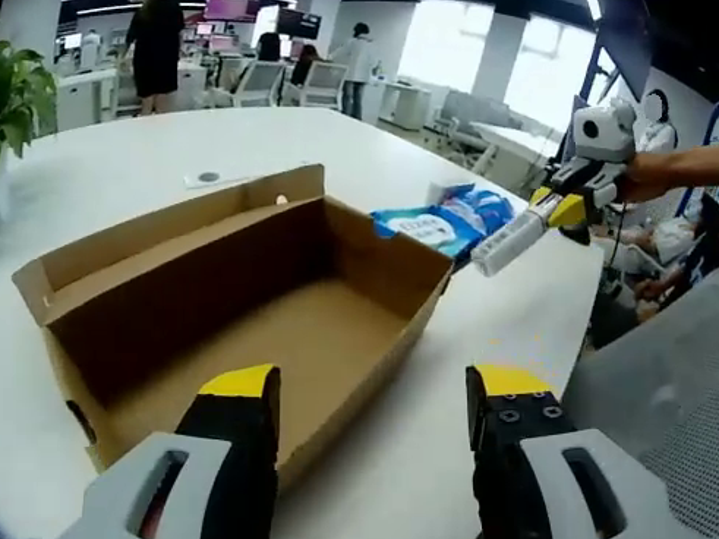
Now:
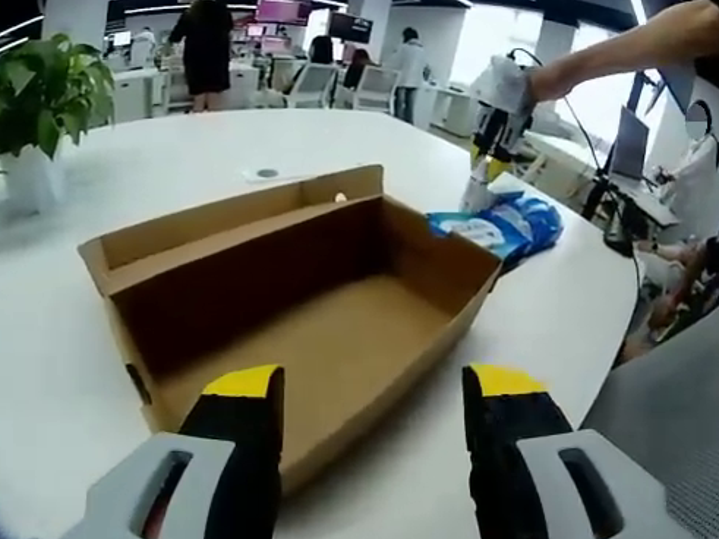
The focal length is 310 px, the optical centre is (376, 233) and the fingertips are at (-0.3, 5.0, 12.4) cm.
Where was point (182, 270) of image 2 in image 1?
[122, 289]
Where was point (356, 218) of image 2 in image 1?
[298, 222]
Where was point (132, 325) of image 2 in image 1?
[73, 355]
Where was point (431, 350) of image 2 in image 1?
[390, 355]
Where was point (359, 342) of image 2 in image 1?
[309, 352]
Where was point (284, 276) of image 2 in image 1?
[225, 288]
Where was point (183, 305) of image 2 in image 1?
[123, 328]
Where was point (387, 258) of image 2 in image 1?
[333, 262]
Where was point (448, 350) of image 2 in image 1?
[403, 356]
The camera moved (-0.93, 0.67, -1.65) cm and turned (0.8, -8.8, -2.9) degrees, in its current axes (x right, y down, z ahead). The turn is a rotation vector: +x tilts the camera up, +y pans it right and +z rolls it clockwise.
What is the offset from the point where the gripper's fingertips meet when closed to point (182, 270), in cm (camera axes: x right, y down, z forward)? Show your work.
Same point in image 1: (122, 289)
Lens distortion: too large to triangulate
Estimated depth ≈ 19.4 cm
Right of the camera ≈ -14.2 cm
Down from the camera ≈ 2.7 cm
From the fingertips = (right, down, depth) − fingertips = (-14.2, 2.7, 19.4) − (-0.3, 5.0, 12.4) = (-13.9, -2.3, 7.0) cm
Between the fingers? no
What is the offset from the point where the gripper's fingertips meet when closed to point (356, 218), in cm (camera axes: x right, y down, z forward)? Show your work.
Same point in image 1: (298, 222)
Lens distortion: small
Without the rotation = (298, 222) rotated by (-0.8, 8.8, 2.9) degrees = (348, 224)
Disparity in x = 348 − 356 = -8 px, too small to triangulate
Estimated depth ≈ 32.4 cm
Right of the camera = (x − centre x) × depth ÷ focal length = (356 − 376) × 32.4 ÷ 310 = -2.1 cm
Down from the camera = (y − centre y) × depth ÷ focal length = (218 − 233) × 32.4 ÷ 310 = -1.6 cm
From the fingertips = (right, down, depth) − fingertips = (-2.1, -1.6, 32.4) − (-0.3, 5.0, 12.4) = (-1.8, -6.6, 20.0) cm
Between the fingers? no
